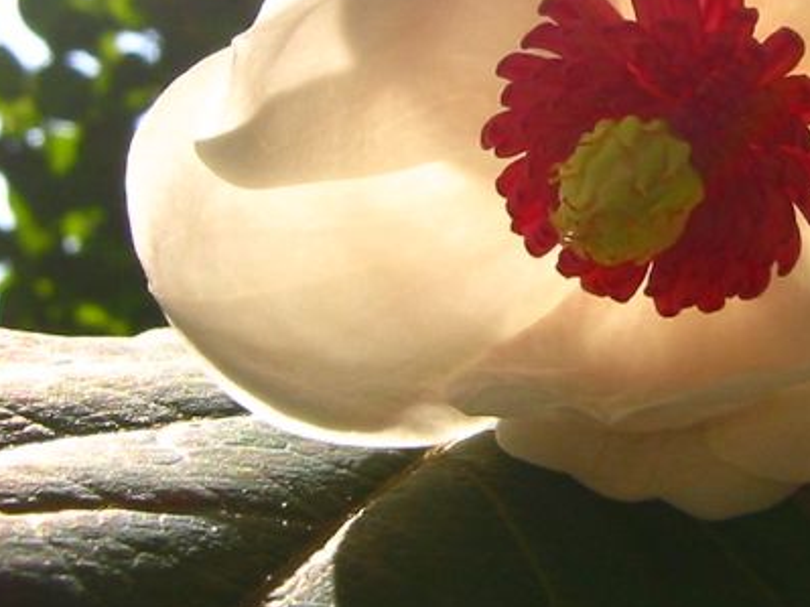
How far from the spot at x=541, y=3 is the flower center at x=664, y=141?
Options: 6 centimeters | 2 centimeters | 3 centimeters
2 centimeters
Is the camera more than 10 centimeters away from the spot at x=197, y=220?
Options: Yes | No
Yes
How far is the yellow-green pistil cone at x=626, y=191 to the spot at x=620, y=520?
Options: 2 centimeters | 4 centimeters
4 centimeters
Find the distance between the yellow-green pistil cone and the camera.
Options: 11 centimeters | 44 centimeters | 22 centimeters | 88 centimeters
22 centimeters
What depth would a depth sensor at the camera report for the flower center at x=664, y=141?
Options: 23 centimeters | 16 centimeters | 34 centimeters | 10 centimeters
23 centimeters
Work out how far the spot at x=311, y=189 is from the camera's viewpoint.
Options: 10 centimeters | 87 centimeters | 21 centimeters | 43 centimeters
21 centimeters
